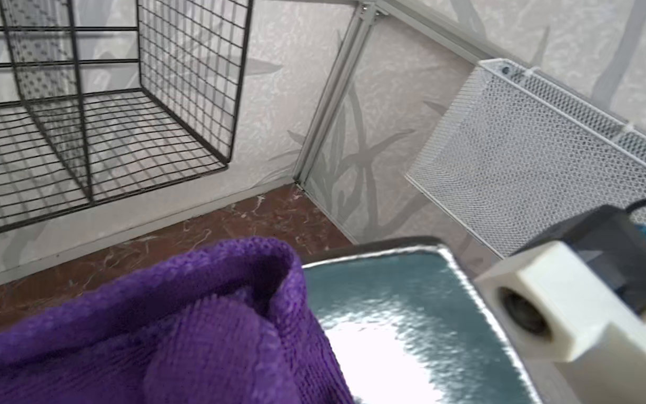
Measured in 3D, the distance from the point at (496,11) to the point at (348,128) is 29.9 centimeters.
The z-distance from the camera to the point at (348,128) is 77.7 centimeters.
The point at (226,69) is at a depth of 53.3 centimeters.
